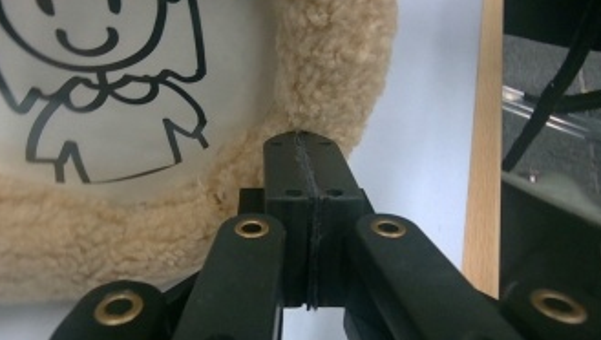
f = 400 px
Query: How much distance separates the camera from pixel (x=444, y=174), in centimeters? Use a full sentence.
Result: Pixel (x=444, y=174) is at a depth of 18.0 cm.
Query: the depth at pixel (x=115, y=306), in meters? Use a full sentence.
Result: Measured from the camera, pixel (x=115, y=306) is 0.061 m away.
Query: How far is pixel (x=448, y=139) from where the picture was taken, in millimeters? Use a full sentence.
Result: The camera is separated from pixel (x=448, y=139) by 192 mm.
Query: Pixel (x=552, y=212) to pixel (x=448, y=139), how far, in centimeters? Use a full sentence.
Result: A straight line from pixel (x=552, y=212) to pixel (x=448, y=139) would be 12.8 cm long.
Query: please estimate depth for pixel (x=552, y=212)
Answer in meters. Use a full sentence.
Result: Relative to the camera, pixel (x=552, y=212) sits at a depth of 0.268 m.
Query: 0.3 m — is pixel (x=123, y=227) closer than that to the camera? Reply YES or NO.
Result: YES
